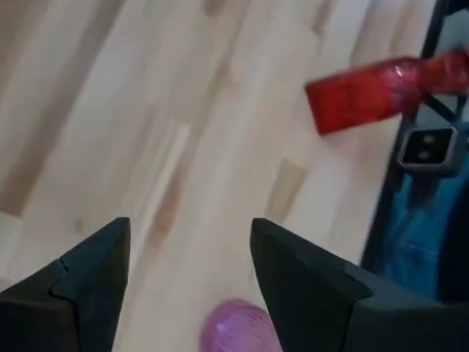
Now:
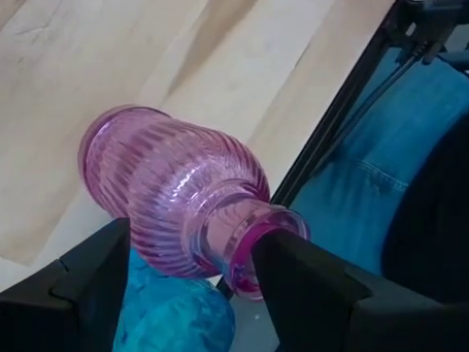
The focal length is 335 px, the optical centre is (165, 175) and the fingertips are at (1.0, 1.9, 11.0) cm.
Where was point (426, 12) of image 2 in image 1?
[415, 171]
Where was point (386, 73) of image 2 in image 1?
[400, 218]
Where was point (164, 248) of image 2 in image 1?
out of view
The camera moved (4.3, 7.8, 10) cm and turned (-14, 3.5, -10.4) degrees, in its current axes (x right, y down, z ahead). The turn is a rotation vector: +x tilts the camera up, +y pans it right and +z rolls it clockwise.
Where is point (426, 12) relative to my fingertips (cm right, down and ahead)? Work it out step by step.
Match in image 1: (415, 171)
Lens distortion: small
With the camera's turn undone = (415, 171) rotated by (14, -3.5, 10.4) degrees = (392, 133)
Shift in y = 133 − 12 = 121 px
Pixels from centre = 133 − 175 = -42 px
Depth = (focal length × move down − pixels from centre × move ahead) ÷ shift = (335 × 7.8 − (-42) × 10) ÷ 121 = (2613 − (-420)) ÷ 121 = 3033 ÷ 121 = 25.1 cm
Right of the camera ≈ 19.9 cm
Down from the camera ≈ -12.3 cm
From the fingertips = (right, down, depth) − fingertips = (19.9, -12.3, 25.1) − (1.0, 1.9, 11.0) = (18.9, -14.2, 14.1) cm
Between the fingers? no
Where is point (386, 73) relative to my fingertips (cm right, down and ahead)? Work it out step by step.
Match in image 1: (400, 218)
Lens distortion: small
With the camera's turn undone = (400, 218) rotated by (14, -3.5, 10.4) degrees = (364, 174)
Shift in y = 174 − 73 = 101 px
Pixels from centre = 174 − 175 = -1 px
Depth = (focal length × move down − pixels from centre × move ahead) ÷ shift = (335 × 7.8 − (-1) × 10) ÷ 101 = (2613 − (-10)) ÷ 101 = 2623 ÷ 101 = 26.0 cm
Right of the camera ≈ 17.4 cm
Down from the camera ≈ -8.0 cm
From the fingertips = (right, down, depth) − fingertips = (17.4, -8.0, 26.0) − (1.0, 1.9, 11.0) = (16.4, -9.9, 15.0) cm
Between the fingers? no
